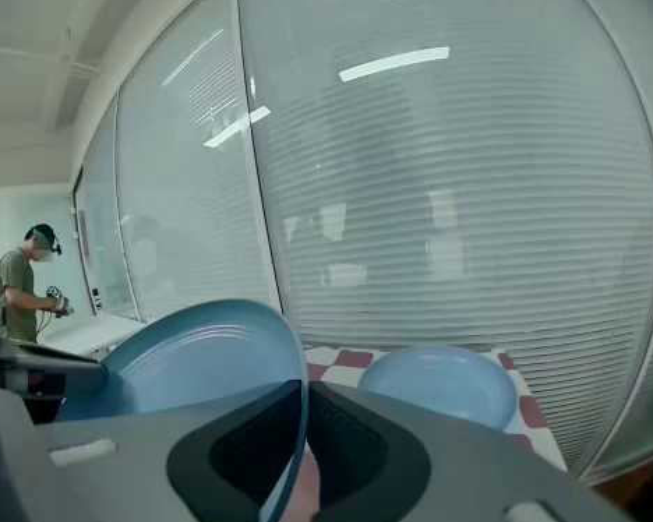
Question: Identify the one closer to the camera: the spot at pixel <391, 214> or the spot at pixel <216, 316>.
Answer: The spot at pixel <216, 316>

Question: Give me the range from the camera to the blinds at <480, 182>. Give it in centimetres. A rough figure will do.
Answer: Around 37 centimetres

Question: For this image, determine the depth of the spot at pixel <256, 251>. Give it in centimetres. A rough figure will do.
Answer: Around 57 centimetres

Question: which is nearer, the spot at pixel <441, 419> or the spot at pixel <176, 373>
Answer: The spot at pixel <441, 419>

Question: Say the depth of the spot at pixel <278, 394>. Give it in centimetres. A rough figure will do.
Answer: Around 8 centimetres

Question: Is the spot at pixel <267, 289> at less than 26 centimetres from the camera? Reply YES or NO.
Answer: NO

